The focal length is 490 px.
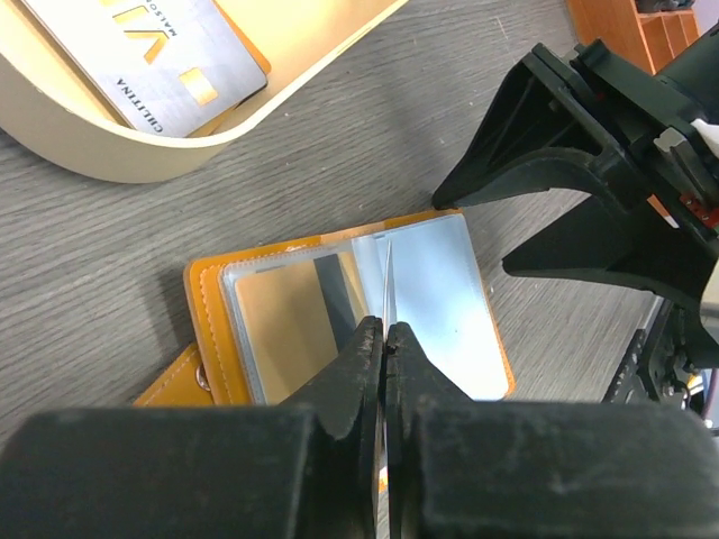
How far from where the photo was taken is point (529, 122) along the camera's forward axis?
197 mm

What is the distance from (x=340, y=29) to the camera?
21.3 cm

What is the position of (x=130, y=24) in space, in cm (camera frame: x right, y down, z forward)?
(-7.0, -7.5, 15.2)

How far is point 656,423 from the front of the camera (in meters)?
0.03

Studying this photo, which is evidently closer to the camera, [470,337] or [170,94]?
[170,94]

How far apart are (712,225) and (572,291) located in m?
0.19

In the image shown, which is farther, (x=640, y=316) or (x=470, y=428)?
(x=640, y=316)

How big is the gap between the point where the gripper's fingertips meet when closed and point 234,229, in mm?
65

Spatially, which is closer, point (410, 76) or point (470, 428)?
point (470, 428)

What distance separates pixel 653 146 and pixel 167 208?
15.9cm

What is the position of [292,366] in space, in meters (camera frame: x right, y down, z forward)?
(-0.021, 0.030, 0.153)

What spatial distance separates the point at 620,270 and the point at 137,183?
0.631 ft

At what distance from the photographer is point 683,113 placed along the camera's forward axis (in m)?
0.14

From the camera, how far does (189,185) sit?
0.17m

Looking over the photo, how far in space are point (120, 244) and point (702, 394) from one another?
53.8cm

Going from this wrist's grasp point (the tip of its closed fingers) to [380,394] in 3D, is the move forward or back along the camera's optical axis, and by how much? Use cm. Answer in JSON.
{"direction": "back", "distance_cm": 5.8}

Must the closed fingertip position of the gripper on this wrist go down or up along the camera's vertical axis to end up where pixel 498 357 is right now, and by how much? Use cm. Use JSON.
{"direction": "down", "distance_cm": 2.5}

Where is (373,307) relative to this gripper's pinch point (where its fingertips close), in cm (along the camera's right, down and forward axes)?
(-0.2, -0.5, 3.4)

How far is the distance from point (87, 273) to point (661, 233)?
21.8cm

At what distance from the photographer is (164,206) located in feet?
0.52

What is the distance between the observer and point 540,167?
0.17 metres

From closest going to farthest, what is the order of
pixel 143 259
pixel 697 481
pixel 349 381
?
1. pixel 697 481
2. pixel 349 381
3. pixel 143 259

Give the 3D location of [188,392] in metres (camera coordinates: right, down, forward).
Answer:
(-0.052, 0.038, 0.152)

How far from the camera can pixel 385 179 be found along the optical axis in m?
0.23

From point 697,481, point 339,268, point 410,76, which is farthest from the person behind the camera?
point 410,76

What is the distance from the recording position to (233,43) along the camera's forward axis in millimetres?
174
